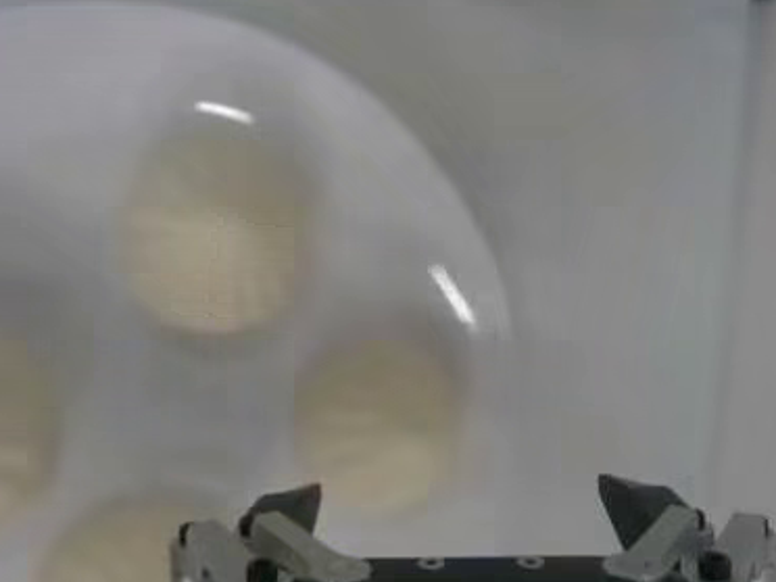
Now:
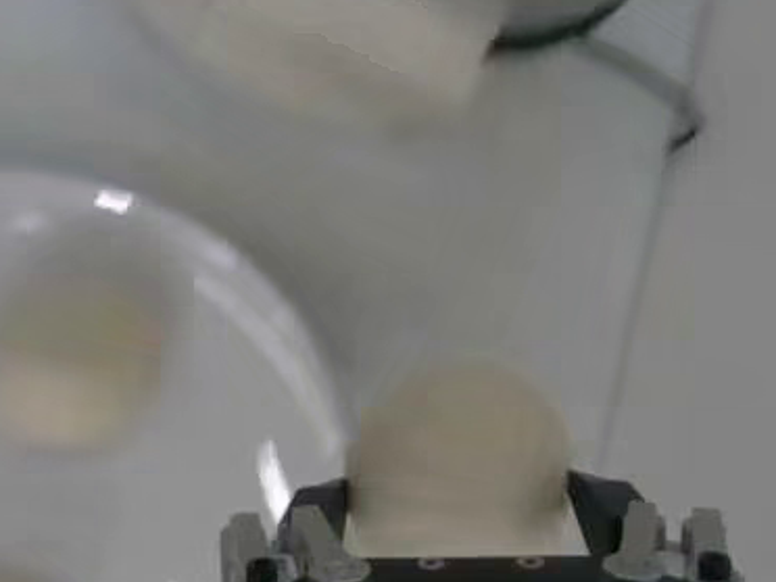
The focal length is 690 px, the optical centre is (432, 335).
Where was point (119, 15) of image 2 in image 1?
out of view
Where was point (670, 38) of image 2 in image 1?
out of view
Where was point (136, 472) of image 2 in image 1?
[290, 366]
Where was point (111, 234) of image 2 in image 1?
[241, 85]
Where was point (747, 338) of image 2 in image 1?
out of view
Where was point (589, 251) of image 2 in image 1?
[697, 111]
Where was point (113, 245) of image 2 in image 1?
[243, 98]
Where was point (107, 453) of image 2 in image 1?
[257, 346]
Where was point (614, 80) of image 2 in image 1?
out of view
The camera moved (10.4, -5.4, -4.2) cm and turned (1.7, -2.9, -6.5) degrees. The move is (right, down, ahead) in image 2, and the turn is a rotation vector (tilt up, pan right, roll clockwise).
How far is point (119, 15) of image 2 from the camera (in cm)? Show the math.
Match in image 1: out of view, so can't triangulate
Estimated depth ≈ 35.4 cm
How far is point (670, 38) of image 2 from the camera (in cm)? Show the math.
Match in image 1: out of view, so can't triangulate
Estimated depth ≈ 53.3 cm
